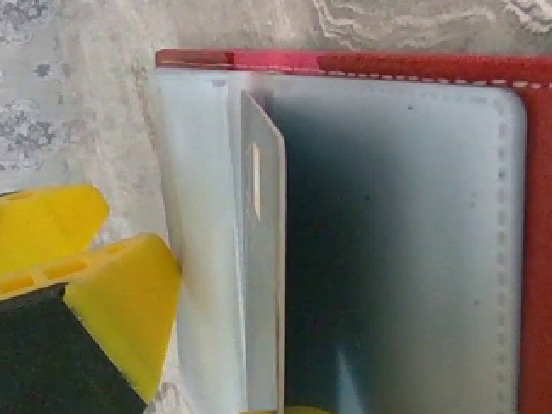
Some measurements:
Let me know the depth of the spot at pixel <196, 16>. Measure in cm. about 17.5 cm
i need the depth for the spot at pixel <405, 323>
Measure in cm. about 8.6 cm
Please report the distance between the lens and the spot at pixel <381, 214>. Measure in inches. about 3.4 in
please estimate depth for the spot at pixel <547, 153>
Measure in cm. about 6.2 cm
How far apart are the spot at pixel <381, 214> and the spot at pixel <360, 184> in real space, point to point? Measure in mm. about 6 mm
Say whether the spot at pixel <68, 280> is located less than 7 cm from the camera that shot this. nope
